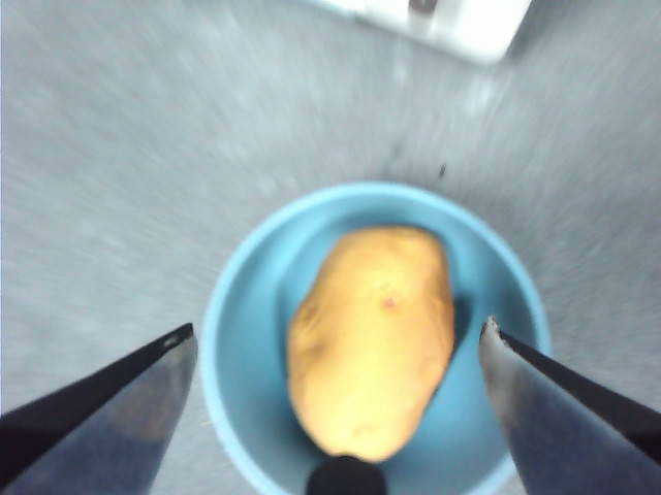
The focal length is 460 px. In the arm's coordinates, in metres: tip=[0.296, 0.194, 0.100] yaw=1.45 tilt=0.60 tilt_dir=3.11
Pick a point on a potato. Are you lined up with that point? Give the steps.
Potato: at (370, 342)
Going straight down, the gripper lands at: (343, 339)
Offset right in the image ≈ 0.010 m
Offset up in the image ≈ -0.001 m
Image right, in the arm's axes = (cos(yaw), sin(yaw)) = (cos(1.45), sin(1.45)) = (0.121, 0.993)
Image up, in the arm's axes = (-sin(yaw), cos(yaw)) = (-0.993, 0.121)
Move = offset right · image right + offset up · image up = 0.010 · (0.121, 0.993) + (-0.001) · (-0.993, 0.121) = (0.002, 0.010) m
Target = tip + move = (0.296, 0.194) + (0.002, 0.010) = (0.298, 0.204) m
Length of the move = √(0.002² + 0.010²) = 0.010 m
Lined up (within 0.02 m)? 0.010 < 0.02, so yes
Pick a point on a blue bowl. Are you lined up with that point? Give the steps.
Blue bowl: at (458, 454)
Going straight down, the gripper lands at: (343, 339)
Offset right in the image ≈ 0.044 m
Offset up in the image ≈ -0.042 m
Image right, in the arm's axes = (cos(yaw), sin(yaw)) = (cos(1.45), sin(1.45)) = (0.121, 0.993)
Image up, in the arm's axes = (-sin(yaw), cos(yaw)) = (-0.993, 0.121)
Move = offset right · image right + offset up · image up = 0.044 · (0.121, 0.993) + (-0.042) · (-0.993, 0.121) = (0.047, 0.039) m
Target = tip + move = (0.296, 0.194) + (0.047, 0.039) = (0.343, 0.233) m
Length of the move = √(0.047² + 0.039²) = 0.061 m
Lined up (within 0.02 m)? 0.061 ≥ 0.02, so no
